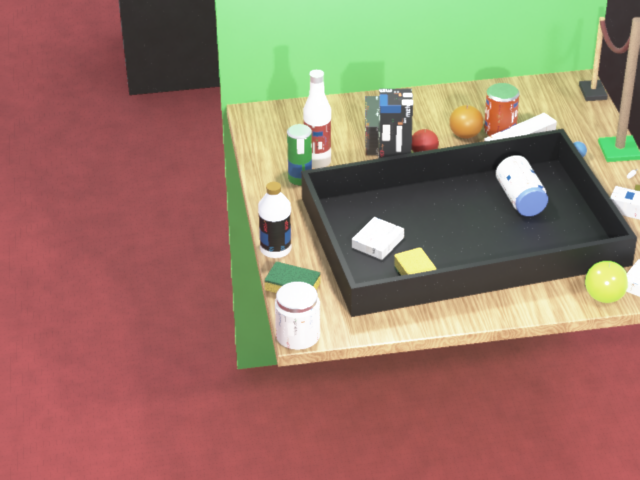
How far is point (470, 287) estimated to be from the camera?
3012mm

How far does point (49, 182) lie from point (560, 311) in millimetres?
2256

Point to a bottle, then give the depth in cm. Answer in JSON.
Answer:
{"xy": [318, 120], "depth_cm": 328.5}

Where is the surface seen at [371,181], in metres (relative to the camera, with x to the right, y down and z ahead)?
(0.112, -0.127, 3.285)

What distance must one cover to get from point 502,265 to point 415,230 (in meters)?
0.257

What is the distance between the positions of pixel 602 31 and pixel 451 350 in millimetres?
1094

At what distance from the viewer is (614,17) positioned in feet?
14.534

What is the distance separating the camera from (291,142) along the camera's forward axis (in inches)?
127.71

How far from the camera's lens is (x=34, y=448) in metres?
3.887

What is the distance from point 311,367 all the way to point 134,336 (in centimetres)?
51.2

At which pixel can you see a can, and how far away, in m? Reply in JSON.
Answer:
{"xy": [501, 108], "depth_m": 3.389}

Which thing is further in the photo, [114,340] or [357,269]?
[114,340]

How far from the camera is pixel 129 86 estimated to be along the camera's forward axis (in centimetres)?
513.3

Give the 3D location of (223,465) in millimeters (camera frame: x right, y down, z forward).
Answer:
(-246, 574, 3836)

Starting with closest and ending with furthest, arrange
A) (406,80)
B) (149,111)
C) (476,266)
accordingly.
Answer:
1. (476,266)
2. (406,80)
3. (149,111)

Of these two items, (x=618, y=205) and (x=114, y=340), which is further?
(x=114, y=340)

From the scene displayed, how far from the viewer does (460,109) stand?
3419mm

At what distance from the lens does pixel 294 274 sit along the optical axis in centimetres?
303.8

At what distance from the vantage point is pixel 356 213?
3.233 m
